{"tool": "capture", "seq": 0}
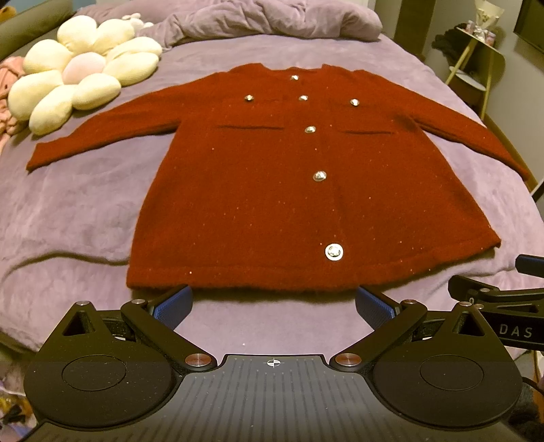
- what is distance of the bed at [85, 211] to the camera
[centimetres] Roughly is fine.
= 31
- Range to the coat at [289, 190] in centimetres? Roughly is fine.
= 32
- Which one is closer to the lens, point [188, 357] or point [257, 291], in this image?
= point [188, 357]
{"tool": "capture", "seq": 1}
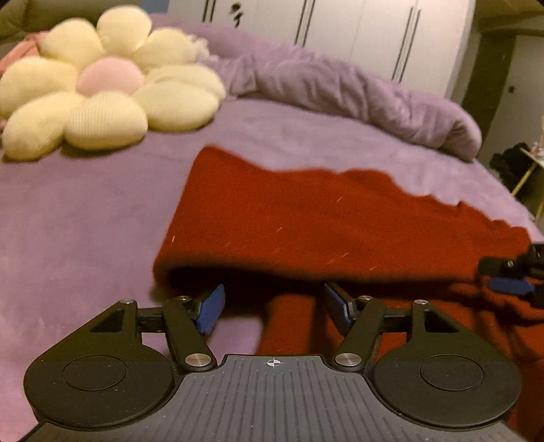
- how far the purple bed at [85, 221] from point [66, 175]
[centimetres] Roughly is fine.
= 12
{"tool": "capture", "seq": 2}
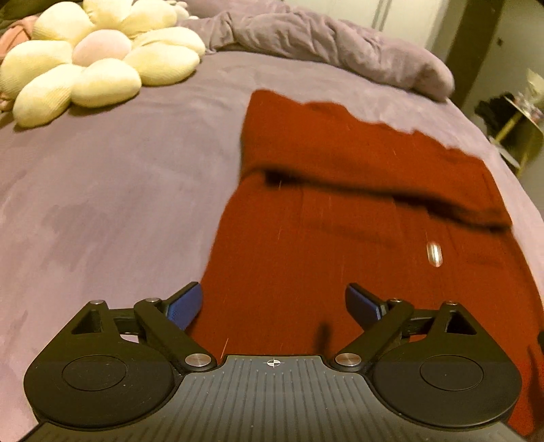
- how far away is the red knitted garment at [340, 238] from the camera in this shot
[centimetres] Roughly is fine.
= 22
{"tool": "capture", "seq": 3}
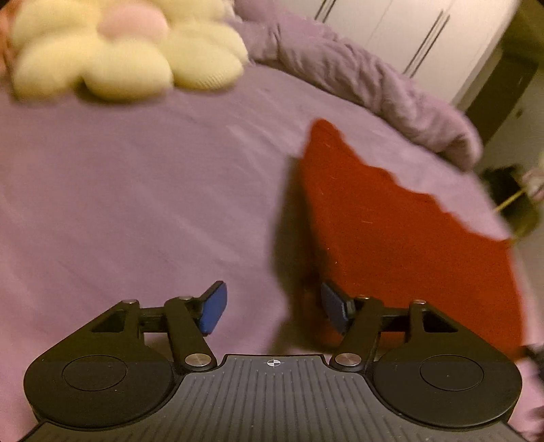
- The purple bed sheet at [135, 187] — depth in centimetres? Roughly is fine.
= 22
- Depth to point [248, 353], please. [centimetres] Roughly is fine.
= 16
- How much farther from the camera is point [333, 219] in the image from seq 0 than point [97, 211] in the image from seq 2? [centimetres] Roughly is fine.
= 7
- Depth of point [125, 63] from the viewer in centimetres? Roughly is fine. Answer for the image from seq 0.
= 56
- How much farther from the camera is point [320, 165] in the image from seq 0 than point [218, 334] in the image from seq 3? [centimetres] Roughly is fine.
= 18
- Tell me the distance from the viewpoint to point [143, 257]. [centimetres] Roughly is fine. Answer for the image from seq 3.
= 18
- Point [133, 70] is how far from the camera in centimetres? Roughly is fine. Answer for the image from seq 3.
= 27
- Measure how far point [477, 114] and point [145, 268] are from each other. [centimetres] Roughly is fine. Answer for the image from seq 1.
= 377
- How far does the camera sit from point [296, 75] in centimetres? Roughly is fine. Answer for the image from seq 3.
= 68
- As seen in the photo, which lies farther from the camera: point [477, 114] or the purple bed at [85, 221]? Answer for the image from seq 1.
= point [477, 114]
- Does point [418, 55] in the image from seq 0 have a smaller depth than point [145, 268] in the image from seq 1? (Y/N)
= N
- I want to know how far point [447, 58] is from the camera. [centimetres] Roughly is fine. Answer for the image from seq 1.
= 132
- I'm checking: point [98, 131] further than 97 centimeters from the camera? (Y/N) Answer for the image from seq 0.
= N
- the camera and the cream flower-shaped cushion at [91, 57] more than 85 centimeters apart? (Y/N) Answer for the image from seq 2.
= N
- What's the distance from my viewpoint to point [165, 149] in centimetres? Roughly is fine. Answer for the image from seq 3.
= 26
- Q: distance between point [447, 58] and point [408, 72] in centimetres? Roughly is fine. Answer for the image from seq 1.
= 40
